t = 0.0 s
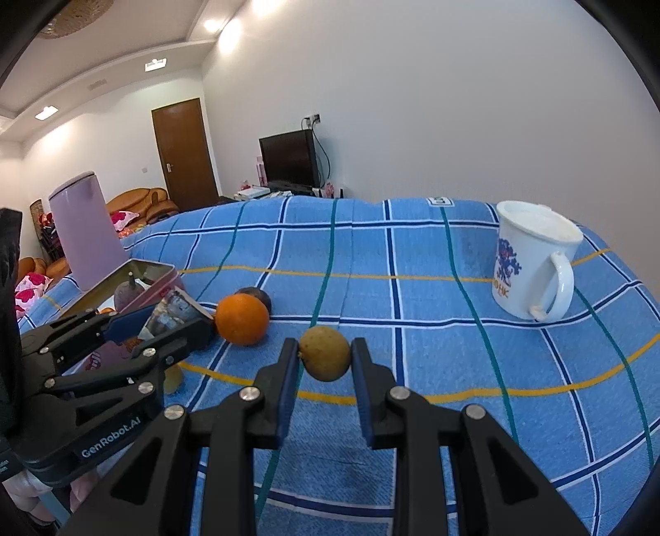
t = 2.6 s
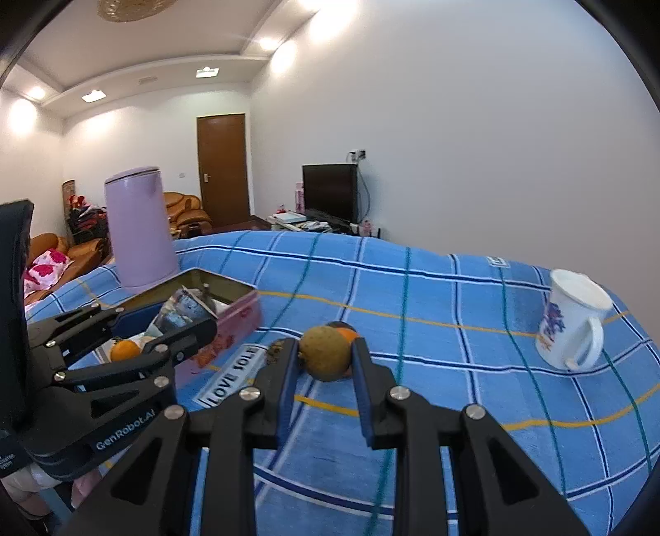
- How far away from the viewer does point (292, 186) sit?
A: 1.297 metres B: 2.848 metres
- B: 2.848 metres
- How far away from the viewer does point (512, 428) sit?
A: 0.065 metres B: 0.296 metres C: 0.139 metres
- C: 0.139 metres
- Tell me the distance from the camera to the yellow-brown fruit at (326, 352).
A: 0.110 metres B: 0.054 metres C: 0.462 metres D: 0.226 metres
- A: 0.110 metres
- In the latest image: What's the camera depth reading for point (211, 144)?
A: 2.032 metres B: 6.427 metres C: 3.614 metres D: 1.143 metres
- C: 3.614 metres
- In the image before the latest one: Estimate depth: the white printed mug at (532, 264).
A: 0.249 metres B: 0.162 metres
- B: 0.162 metres
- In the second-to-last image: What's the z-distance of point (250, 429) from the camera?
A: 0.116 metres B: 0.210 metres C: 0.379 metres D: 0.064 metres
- D: 0.064 metres
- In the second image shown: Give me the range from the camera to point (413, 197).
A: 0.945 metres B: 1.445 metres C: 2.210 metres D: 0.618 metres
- B: 1.445 metres
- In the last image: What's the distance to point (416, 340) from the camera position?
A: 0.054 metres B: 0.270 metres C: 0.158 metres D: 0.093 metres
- B: 0.270 metres
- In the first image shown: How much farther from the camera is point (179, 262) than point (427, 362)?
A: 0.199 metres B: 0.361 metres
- A: 0.199 metres
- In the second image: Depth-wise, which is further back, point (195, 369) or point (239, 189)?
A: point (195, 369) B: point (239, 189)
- B: point (239, 189)
